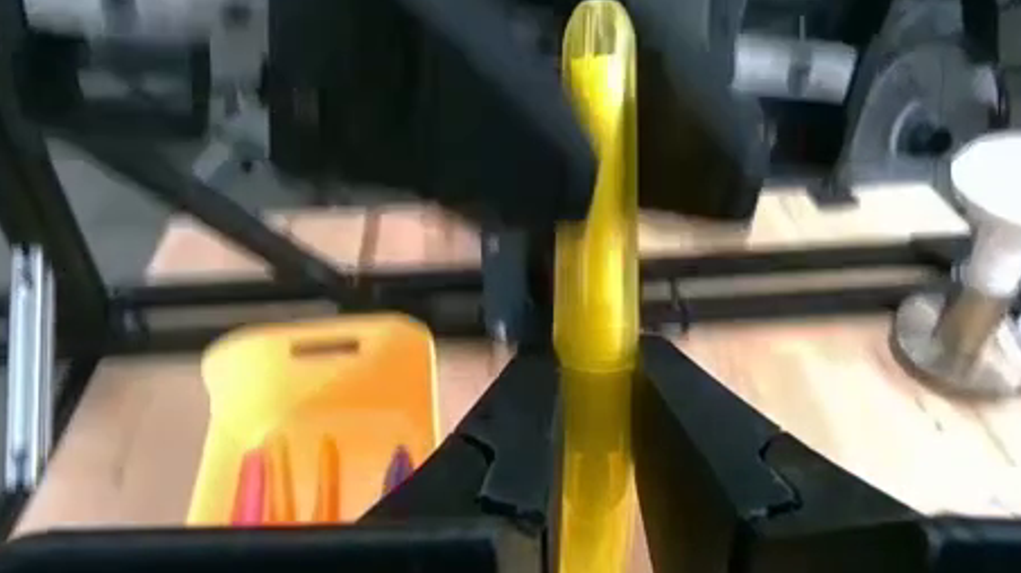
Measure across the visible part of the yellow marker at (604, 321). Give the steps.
Actual span ≈ 1.1 cm
Edge pixels: (554, 321), (638, 321)
Apparent span = 638 - 554 = 84 px
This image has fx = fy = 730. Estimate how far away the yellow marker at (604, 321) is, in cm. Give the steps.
Distance = focal length · actual span / apparent span = 730 · 1.1 / 84 = 9.6 cm
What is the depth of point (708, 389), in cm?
8.6
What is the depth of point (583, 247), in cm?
9.4
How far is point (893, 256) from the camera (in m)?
0.650
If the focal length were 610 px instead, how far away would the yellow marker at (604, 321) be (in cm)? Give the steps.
Distance = focal length · actual span / apparent span = 610 · 1.1 / 84 = 8.0 cm
